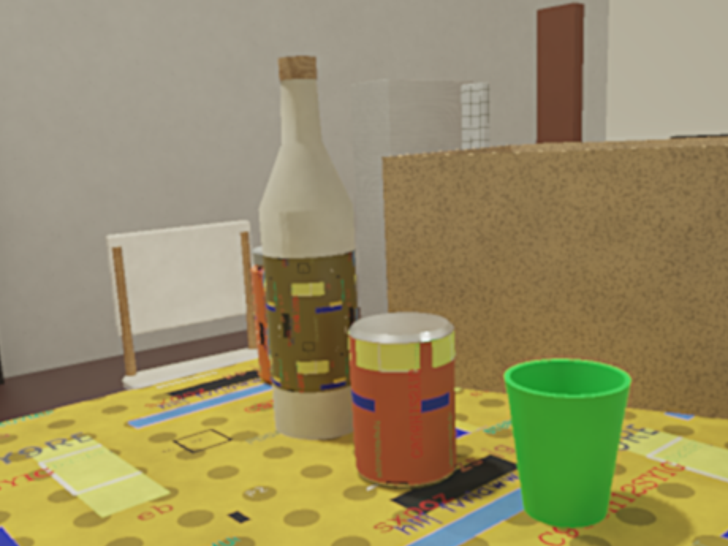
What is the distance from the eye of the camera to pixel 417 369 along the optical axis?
0.502m

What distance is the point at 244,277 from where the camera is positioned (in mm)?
2271

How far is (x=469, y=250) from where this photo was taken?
696mm

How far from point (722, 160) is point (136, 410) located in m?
0.544

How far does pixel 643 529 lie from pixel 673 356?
0.705ft

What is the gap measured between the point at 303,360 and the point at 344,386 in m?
0.042

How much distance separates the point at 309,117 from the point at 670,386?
0.370m

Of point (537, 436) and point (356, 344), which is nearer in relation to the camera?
point (537, 436)

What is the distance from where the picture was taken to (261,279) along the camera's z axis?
2.421 ft

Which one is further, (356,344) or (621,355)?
(621,355)

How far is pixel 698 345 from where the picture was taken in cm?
61.9

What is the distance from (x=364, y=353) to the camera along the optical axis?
1.672 ft

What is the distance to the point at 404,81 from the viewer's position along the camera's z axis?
2.880 metres

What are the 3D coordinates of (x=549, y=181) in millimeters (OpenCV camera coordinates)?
(158, -78, 652)

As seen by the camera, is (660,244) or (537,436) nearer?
(537,436)

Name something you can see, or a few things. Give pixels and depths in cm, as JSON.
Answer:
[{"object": "can", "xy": [404, 399], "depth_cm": 50.4}, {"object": "cup", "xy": [567, 437], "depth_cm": 44.0}, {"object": "bottle", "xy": [307, 268], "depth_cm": 59.1}]

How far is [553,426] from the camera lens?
17.35 inches

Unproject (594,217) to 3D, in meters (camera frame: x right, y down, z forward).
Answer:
(0.193, -0.046, 0.640)
